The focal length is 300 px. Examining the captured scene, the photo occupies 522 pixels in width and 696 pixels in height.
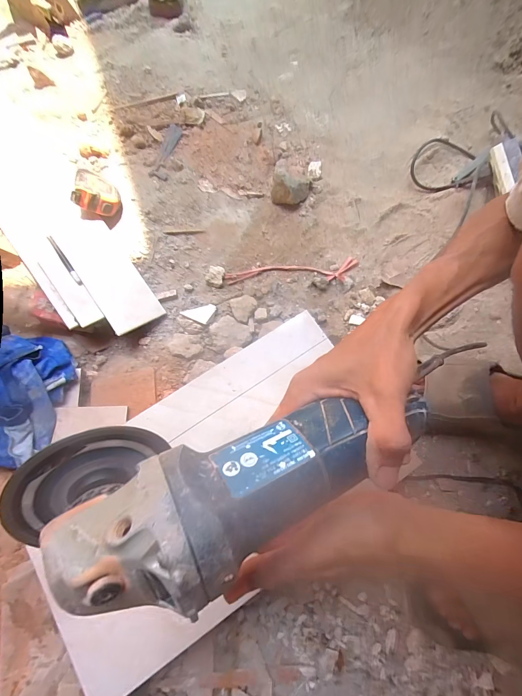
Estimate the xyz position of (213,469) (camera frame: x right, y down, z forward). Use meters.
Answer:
(-0.028, 0.072, 0.176)

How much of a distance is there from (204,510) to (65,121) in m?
0.907

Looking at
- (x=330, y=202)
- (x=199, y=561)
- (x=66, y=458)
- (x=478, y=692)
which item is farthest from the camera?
(x=330, y=202)

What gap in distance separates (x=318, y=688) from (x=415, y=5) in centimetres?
129.2

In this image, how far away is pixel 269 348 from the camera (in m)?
0.455

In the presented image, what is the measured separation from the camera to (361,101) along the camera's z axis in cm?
68.2

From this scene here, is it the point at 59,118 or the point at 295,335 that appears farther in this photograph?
the point at 59,118

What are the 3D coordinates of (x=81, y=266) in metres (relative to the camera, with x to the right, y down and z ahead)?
(-0.336, -0.153, 0.560)

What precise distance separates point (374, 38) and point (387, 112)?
7.99 inches

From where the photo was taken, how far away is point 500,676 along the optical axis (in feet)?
1.385

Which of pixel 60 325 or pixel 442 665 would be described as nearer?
pixel 442 665

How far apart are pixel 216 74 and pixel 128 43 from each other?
289 mm

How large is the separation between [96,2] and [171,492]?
4.253 feet

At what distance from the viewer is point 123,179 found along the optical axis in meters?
0.646

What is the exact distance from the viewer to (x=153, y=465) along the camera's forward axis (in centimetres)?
16.9

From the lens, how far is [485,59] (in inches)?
25.74

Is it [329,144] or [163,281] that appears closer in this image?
[163,281]

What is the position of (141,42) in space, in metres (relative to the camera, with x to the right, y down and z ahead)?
(-0.312, -0.798, 0.782)

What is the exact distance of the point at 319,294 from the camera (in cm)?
58.7

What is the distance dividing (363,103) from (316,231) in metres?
0.343

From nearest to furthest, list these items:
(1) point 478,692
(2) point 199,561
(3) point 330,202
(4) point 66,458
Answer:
(2) point 199,561 < (4) point 66,458 < (1) point 478,692 < (3) point 330,202

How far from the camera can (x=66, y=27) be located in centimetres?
80.7

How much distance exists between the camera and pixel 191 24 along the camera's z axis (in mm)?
793
